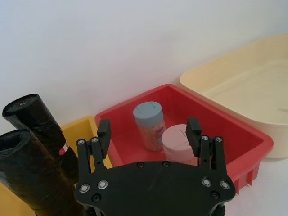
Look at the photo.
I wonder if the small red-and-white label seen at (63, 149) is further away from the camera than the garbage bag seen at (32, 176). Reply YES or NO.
YES

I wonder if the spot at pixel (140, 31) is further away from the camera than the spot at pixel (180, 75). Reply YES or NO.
NO

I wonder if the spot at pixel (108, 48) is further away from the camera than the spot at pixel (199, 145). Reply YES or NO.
YES

